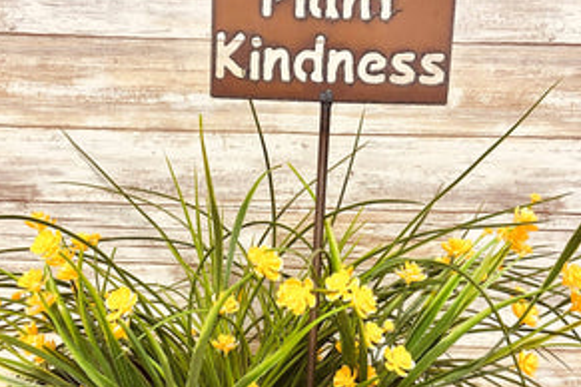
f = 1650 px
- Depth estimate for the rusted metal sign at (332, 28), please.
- Around 1.492 metres.
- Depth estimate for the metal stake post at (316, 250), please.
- Around 1.174 metres.
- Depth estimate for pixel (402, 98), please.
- Around 1.512 metres.
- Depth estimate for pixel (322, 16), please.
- Around 1.489 metres.
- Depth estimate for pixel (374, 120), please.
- Around 1.519 metres.
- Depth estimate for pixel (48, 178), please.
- Around 1.530 metres.
